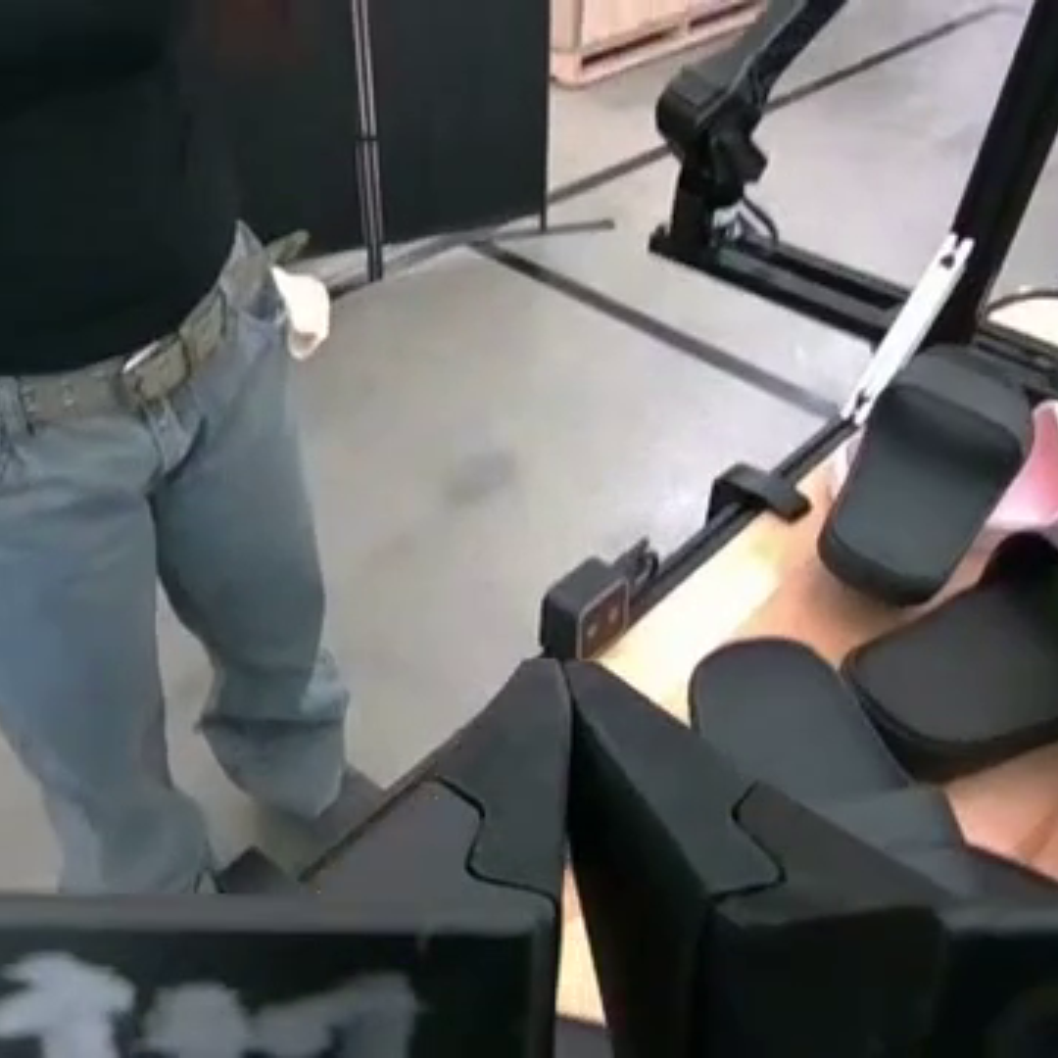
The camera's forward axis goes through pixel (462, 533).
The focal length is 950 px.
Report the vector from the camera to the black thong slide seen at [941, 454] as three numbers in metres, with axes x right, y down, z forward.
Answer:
(0.294, -0.050, 0.585)
